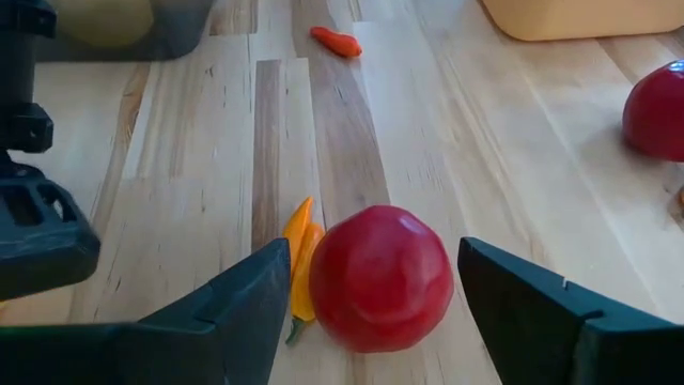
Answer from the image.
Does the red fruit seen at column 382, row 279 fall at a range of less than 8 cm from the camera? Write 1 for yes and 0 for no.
0
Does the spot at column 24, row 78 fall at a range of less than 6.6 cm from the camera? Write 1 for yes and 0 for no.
0
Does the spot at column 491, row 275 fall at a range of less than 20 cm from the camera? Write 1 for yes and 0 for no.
1
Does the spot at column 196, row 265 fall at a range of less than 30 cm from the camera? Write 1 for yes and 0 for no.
1
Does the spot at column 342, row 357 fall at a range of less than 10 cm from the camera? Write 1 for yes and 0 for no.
0
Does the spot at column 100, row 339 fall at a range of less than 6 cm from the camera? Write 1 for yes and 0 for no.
1
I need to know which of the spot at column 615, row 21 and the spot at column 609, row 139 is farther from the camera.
the spot at column 615, row 21
